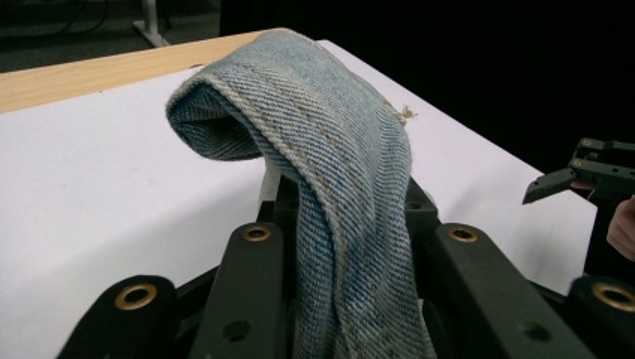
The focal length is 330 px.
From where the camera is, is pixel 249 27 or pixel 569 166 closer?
pixel 569 166

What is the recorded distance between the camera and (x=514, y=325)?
5.1cm

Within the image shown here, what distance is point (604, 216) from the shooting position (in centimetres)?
43.8

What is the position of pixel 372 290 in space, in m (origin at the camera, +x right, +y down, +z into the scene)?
(0.013, 0.027, 0.079)

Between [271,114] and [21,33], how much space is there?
199.8 cm

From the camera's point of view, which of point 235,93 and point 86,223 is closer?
point 235,93

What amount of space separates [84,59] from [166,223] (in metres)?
1.606

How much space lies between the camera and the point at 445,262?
2.76 inches

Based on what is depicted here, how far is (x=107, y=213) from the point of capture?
254 millimetres

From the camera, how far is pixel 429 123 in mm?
486

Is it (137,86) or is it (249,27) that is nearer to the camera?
(137,86)

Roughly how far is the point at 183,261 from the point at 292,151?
0.203m

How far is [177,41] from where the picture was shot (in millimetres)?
1715

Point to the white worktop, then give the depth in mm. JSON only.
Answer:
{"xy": [98, 187], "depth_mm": 268}

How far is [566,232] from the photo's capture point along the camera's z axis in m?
0.393

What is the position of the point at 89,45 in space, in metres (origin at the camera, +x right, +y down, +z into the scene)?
(-1.077, -0.633, 1.517)

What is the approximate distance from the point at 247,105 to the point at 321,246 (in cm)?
3.8

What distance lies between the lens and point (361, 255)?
0.079 m
